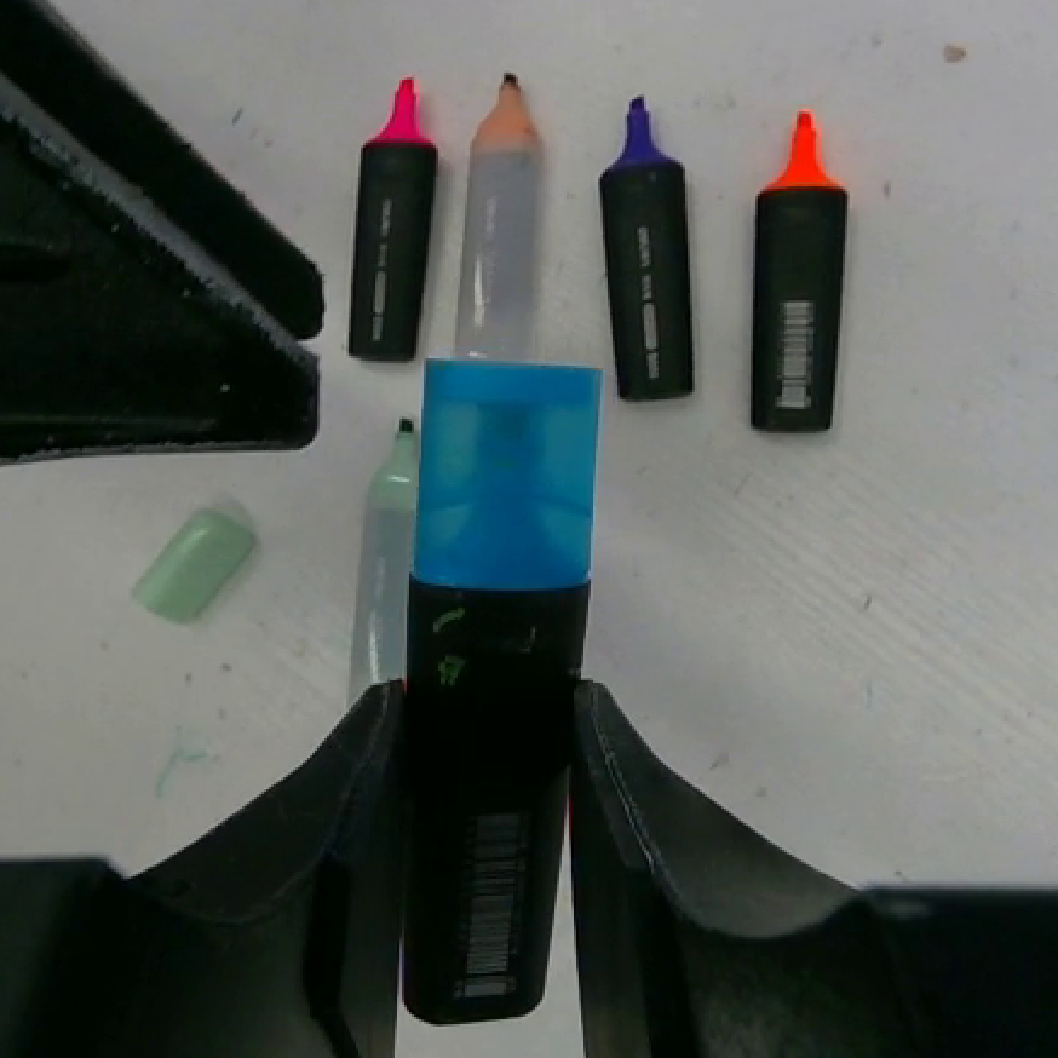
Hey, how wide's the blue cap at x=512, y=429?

2.5 centimeters

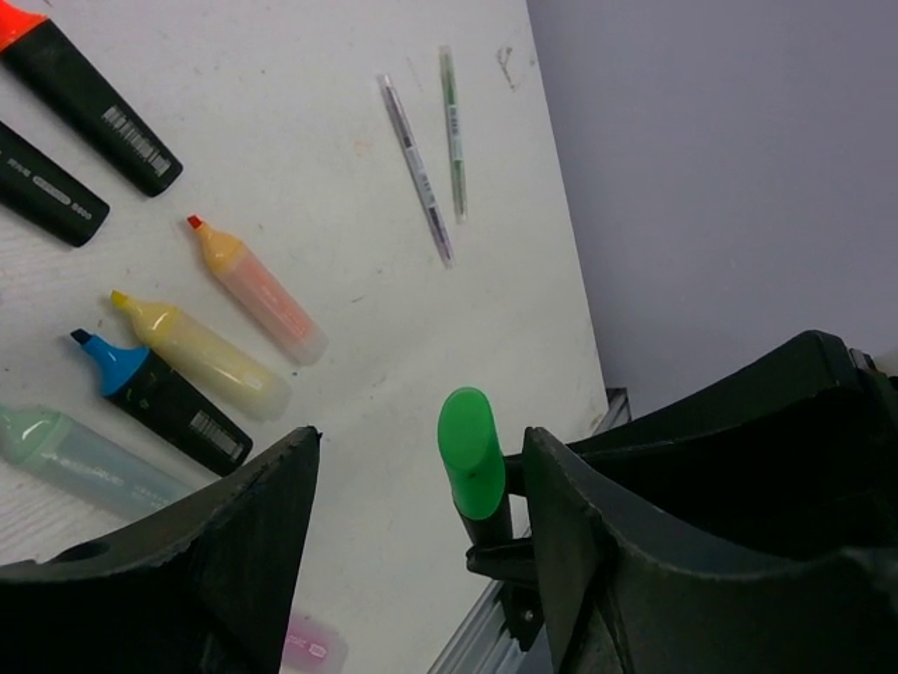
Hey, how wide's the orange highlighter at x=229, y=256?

2.2 centimeters

